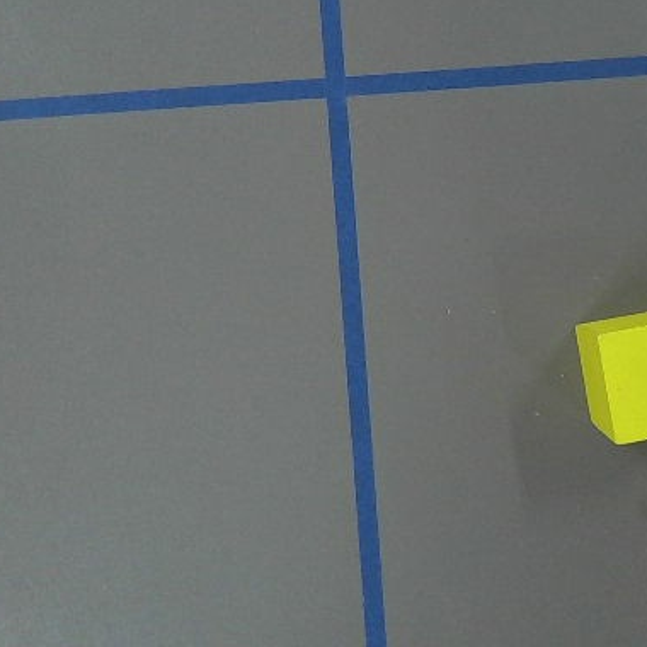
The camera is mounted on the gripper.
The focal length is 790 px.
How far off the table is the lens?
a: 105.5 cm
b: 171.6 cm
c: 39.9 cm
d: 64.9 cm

c

